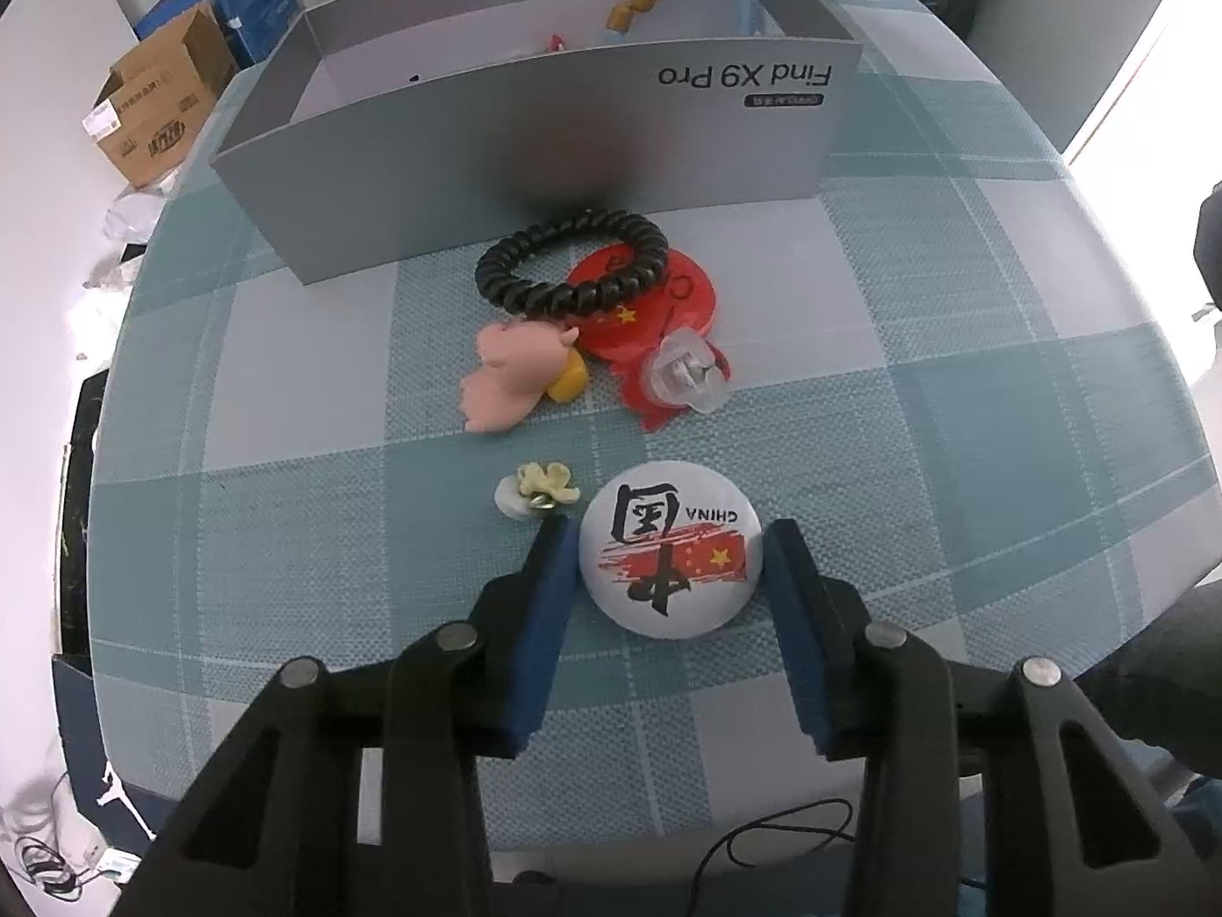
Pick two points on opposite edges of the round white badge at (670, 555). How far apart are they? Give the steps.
Physical span ≈ 4.1 cm
Endpoints: (670, 461), (670, 638)
Apparent span = 638 − 461 = 177 px
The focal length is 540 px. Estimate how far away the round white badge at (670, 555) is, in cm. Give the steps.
Distance = focal length × physical span ÷ apparent span = 540 × 4.1 ÷ 177 = 12.5 cm
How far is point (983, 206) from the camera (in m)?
0.173
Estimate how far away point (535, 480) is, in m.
0.124
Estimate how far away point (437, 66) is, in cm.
17.7
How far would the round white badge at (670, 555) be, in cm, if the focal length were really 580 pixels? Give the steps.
Distance = focal length × physical span ÷ apparent span = 580 × 4.1 ÷ 177 = 13.4 cm
